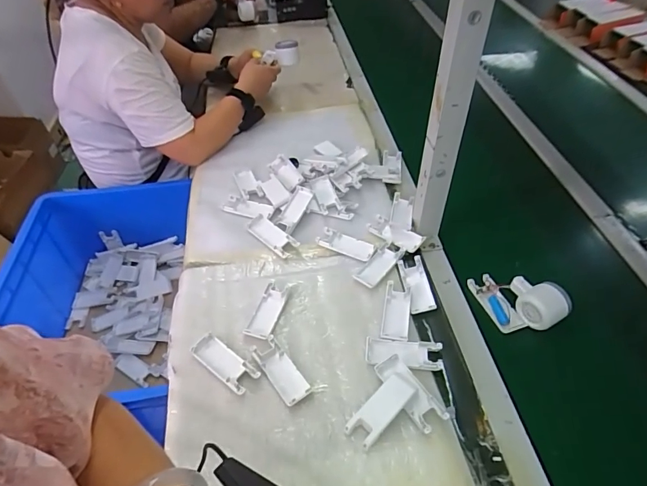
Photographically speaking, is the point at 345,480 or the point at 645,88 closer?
the point at 345,480

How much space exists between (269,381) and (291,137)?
1.904 feet

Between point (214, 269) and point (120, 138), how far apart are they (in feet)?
1.519

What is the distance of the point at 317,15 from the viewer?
1484mm

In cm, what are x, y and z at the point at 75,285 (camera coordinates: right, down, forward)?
(-60.4, 10.2, 102.0)

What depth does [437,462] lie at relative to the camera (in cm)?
49.3

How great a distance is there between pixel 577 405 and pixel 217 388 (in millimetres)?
680

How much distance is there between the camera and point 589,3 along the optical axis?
1.483 metres

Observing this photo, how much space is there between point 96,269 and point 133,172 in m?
0.260

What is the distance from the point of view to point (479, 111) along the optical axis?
955 millimetres

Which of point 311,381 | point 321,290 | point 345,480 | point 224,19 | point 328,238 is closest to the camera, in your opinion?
point 345,480

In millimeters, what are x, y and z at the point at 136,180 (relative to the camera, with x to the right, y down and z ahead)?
(-453, -152, 1014)

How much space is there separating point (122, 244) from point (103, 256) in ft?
0.190

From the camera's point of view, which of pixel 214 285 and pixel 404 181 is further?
pixel 404 181

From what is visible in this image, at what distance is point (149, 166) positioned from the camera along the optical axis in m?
0.998

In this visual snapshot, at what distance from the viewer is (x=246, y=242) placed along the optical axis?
0.740 m

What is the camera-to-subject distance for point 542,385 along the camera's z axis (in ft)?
2.717

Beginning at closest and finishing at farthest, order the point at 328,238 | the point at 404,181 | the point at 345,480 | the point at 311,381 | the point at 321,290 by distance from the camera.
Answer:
1. the point at 345,480
2. the point at 311,381
3. the point at 321,290
4. the point at 328,238
5. the point at 404,181

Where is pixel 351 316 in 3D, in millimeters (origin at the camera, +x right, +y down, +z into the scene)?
(42, 112, 637)

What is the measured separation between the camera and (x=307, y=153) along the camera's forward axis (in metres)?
0.911

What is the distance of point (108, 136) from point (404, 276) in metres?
0.735

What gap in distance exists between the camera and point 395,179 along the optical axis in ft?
2.799

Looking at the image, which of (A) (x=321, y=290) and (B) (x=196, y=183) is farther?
(B) (x=196, y=183)
